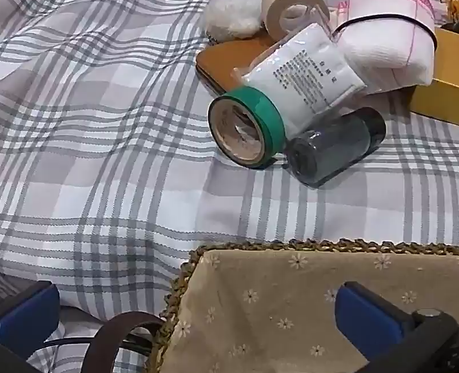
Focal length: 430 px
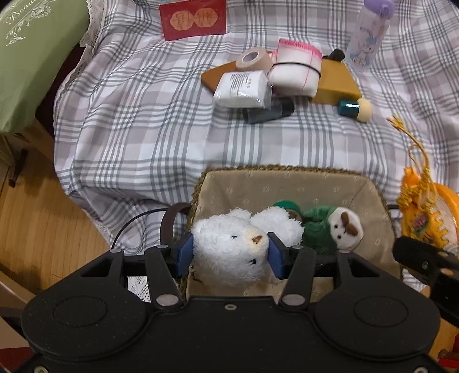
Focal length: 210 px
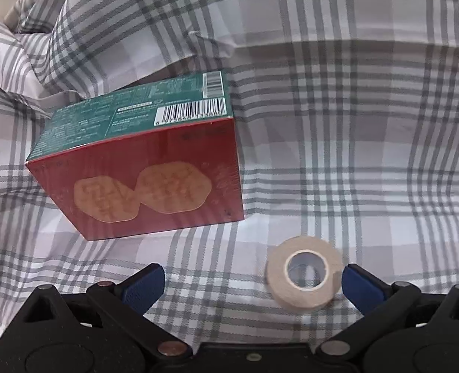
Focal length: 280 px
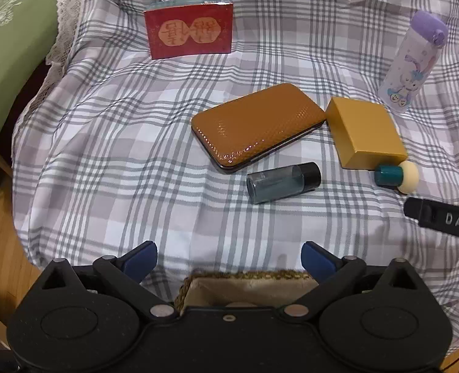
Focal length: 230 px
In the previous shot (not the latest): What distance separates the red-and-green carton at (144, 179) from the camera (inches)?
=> About 6.6 inches.
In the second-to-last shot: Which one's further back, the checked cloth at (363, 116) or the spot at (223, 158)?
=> The checked cloth at (363, 116).
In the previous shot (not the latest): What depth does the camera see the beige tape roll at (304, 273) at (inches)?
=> About 7.1 inches.
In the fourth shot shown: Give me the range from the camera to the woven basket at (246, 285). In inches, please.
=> About 7.3 inches.
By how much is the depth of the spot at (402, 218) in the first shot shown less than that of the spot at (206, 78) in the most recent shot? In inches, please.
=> 2.7 inches.
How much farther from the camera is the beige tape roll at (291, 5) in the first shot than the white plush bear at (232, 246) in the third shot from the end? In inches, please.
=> 6.1 inches.
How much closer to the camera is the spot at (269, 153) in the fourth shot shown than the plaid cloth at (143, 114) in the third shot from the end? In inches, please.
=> 2.0 inches.
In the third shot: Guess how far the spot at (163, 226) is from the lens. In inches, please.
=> About 8.1 inches.
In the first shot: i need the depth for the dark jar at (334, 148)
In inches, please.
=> About 9.5 inches.
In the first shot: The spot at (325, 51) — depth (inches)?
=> About 9.6 inches.
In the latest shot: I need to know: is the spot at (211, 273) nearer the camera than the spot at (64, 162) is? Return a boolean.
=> True
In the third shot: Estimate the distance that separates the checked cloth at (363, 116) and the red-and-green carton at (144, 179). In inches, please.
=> About 6.4 inches.
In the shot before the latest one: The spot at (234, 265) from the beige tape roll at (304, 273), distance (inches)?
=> About 2.0 inches.
